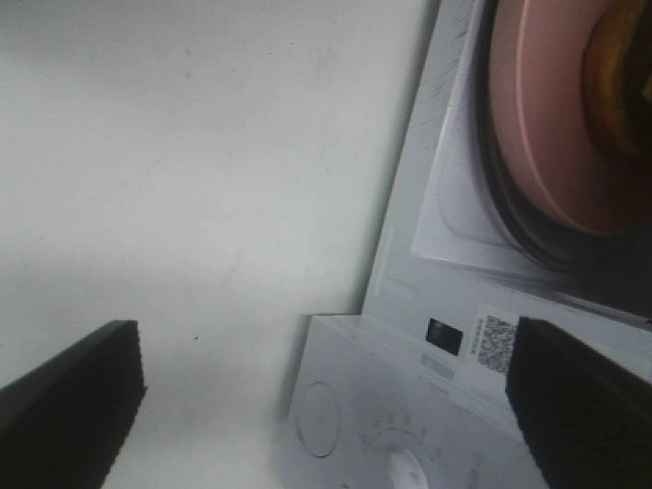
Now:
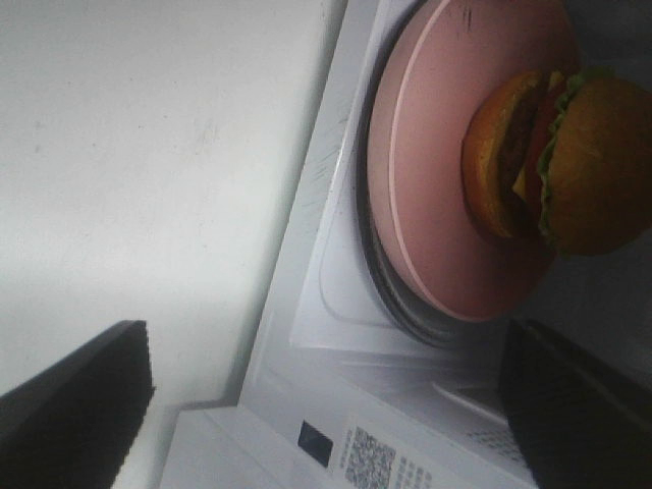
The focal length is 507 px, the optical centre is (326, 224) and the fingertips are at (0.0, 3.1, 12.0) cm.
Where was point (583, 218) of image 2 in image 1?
out of view
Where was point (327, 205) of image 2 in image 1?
[446, 120]
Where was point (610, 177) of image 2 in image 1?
out of view
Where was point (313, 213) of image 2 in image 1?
[431, 129]
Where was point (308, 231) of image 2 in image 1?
[426, 147]
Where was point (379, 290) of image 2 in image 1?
[497, 207]
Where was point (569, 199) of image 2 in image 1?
out of view
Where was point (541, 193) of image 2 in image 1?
out of view
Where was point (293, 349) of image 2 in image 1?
[416, 259]
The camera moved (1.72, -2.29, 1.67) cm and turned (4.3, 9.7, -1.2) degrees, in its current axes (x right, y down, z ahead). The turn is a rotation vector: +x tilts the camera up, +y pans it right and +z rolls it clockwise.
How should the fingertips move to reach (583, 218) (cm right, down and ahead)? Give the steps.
Match in image 1: out of view, so can't triangulate
Estimated depth ≈ 27.5 cm
Right of the camera = (x - centre x) × depth / focal length = (583 - 326) × 27.5 / 507 = 13.9 cm
Down from the camera = (y - centre y) × depth / focal length = (218 - 224) × 27.5 / 507 = -0.3 cm
Offset = (right, down, depth) - fingertips = (13.9, -0.3, 27.5) - (0.0, 3.1, 12.0) = (13.9, -3.4, 15.5) cm
Between the fingers? no
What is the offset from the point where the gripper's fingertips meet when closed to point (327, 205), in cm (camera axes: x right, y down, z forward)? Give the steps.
Match in image 1: (446, 120)
Lens distortion: small
With the camera's turn undone = (446, 120) rotated by (-4.3, -9.7, 1.2) degrees = (359, 163)
Shift in y = 163 - 205 = -42 px
Pixels from centre = 163 - 224 = -61 px
Depth = (focal length × move down - pixels from centre × move ahead) / shift = (507 × (-2.29) - (-61) × 1.67) / (-42) = (-1161.03 - (-101.87)) / (-42) = -1059.16 / (-42) = 25.2 cm
Right of the camera = (x - centre x) × depth / focal length = (327 - 326) × 25.2 / 507 = 0.0 cm
Down from the camera = (y - centre y) × depth / focal length = (205 - 224) × 25.2 / 507 = -0.9 cm
Offset = (right, down, depth) - fingertips = (0.0, -0.9, 25.2) - (0.0, 3.1, 12.0) = (0.0, -4.0, 13.2) cm
Between the fingers? no
